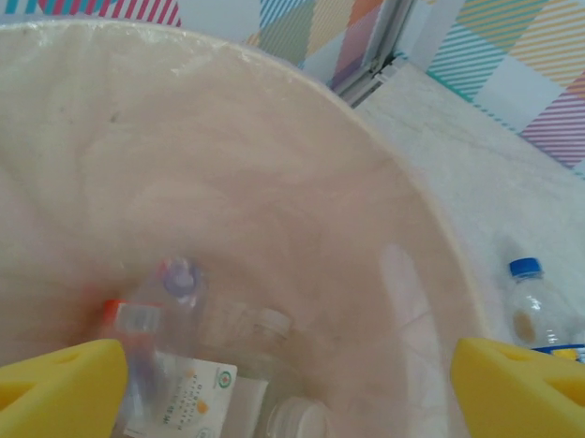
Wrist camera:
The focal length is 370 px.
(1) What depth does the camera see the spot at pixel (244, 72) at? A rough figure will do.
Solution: 156 mm.
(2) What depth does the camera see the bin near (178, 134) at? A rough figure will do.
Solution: 195 mm.
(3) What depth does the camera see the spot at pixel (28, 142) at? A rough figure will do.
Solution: 176 mm.
